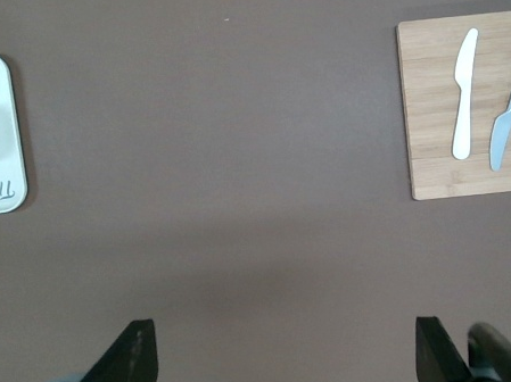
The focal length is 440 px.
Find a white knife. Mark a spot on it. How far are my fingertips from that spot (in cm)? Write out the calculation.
Where the fingertips would meet: at (285, 324), depth ≈ 16.4 cm
White knife: at (464, 63), depth ≈ 58.1 cm
Ahead = object depth - fingertip depth = 58.1 - 16.4 = 41.7 cm
Right of the fingertips ≈ 21.0 cm
Down from the fingertips ≈ -19.4 cm
Straight-line distance = sqrt(ahead^2 + right^2 + down^2) = sqrt(41.7^2 + 21.0^2 + (-19.4)^2) = 50.6 cm
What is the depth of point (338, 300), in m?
0.603
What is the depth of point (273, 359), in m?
0.605
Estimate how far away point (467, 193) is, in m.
0.589
